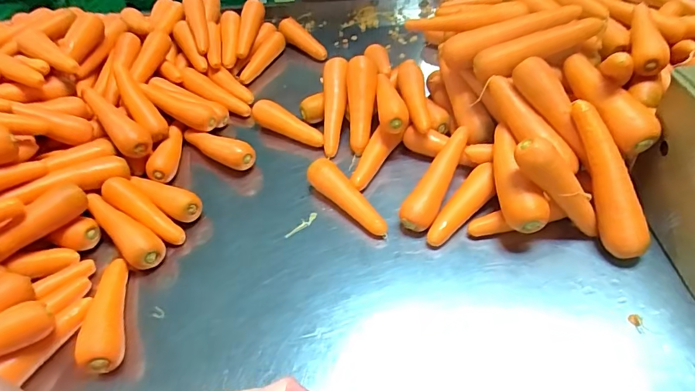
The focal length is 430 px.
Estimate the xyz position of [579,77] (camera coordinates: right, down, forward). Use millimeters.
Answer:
(331, -168, 618)

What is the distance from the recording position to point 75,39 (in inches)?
37.70

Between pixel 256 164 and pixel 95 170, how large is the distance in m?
0.251

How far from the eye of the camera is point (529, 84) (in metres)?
0.594

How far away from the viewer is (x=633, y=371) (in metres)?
0.450

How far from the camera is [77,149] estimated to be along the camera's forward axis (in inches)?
27.82

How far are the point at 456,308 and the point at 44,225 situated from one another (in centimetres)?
57.3

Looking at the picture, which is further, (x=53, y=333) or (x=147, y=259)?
(x=147, y=259)

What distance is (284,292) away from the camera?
55.6 centimetres

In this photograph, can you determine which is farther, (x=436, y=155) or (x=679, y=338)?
(x=436, y=155)

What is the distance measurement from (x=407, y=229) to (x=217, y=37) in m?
0.847

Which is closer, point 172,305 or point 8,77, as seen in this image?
point 172,305

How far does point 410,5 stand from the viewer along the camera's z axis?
121.4 cm

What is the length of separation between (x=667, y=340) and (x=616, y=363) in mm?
70

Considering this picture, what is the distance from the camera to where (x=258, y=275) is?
57.8 centimetres

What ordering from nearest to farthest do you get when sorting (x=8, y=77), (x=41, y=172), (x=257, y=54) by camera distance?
(x=41, y=172)
(x=8, y=77)
(x=257, y=54)

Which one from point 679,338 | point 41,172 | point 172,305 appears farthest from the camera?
point 41,172

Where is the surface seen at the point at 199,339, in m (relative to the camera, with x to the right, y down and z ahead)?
(-0.177, 0.173, 0.519)

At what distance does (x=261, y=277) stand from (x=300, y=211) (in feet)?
0.419

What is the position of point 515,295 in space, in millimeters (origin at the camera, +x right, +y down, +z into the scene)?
(202, 121, 521)

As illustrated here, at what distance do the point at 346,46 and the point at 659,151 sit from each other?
2.425ft

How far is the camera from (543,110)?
59.7cm

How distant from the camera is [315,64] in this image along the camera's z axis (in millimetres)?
1047
